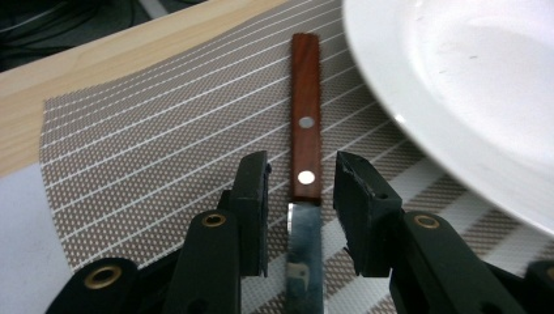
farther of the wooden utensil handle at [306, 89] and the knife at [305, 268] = the wooden utensil handle
